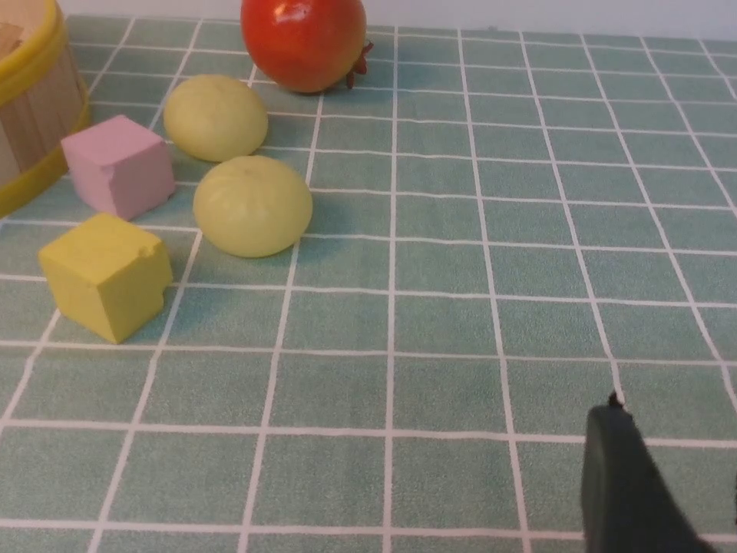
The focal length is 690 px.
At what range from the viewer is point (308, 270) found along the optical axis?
0.344 m

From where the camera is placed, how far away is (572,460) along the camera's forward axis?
26.5 centimetres

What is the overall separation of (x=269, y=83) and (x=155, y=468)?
29.8 cm

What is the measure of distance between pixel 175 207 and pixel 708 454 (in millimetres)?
283

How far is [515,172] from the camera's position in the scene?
41.3cm

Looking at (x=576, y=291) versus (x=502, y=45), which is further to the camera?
(x=502, y=45)

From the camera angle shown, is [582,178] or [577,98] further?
[577,98]

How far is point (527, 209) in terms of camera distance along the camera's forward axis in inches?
15.20

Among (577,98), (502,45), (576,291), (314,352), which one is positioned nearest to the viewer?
(314,352)

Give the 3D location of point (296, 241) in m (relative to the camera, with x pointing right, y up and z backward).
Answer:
(-0.036, 0.017, -0.352)

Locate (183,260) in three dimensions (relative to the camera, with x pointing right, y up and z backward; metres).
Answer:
(-0.090, 0.008, -0.348)

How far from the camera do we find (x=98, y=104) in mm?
455

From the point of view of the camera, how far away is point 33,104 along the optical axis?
0.367 meters

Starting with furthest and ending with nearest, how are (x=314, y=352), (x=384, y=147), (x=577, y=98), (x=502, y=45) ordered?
(x=502, y=45) > (x=577, y=98) > (x=384, y=147) > (x=314, y=352)

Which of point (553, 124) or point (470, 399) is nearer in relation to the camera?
point (470, 399)

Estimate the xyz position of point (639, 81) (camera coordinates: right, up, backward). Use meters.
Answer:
(0.199, 0.143, -0.504)

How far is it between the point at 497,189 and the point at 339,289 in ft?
0.406

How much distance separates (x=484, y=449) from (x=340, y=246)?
0.136 metres

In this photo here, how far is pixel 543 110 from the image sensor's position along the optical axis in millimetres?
469

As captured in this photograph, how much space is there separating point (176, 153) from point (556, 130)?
0.777ft

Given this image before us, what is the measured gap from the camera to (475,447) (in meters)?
0.269

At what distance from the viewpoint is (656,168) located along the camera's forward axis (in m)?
0.419

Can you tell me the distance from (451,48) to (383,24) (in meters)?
0.065
